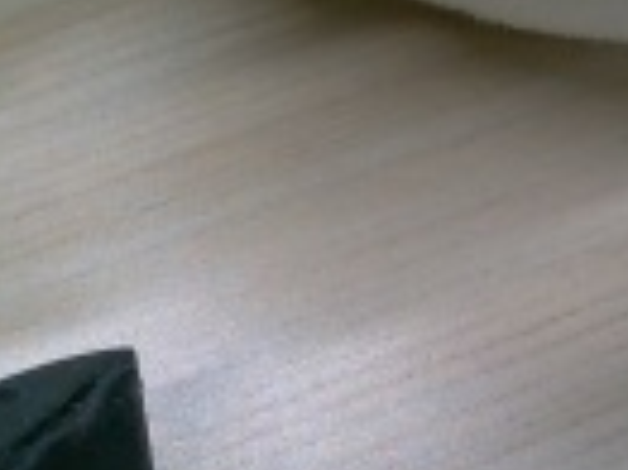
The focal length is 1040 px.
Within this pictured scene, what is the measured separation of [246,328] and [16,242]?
2.9 centimetres

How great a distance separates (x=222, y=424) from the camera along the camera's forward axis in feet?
0.353

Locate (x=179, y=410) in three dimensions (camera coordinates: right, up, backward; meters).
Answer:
(-0.013, -0.018, -0.110)

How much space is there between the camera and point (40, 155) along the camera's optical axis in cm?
13.0

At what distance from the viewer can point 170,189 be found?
0.124 m

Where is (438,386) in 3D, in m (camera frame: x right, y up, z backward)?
(0.013, -0.015, -0.104)

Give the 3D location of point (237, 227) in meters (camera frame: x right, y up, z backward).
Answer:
(-0.008, 0.001, -0.120)

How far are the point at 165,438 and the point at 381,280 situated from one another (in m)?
0.027

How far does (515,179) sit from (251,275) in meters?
0.030

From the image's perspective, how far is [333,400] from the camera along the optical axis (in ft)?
0.348

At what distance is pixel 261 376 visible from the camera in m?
0.109

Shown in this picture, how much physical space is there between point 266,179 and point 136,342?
2.3 cm

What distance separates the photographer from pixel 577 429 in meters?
0.099

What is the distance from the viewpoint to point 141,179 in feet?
0.412

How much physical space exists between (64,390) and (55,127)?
0.057 metres

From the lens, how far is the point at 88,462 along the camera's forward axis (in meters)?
0.079

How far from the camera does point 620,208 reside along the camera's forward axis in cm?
11.1

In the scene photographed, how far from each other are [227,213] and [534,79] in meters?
0.038
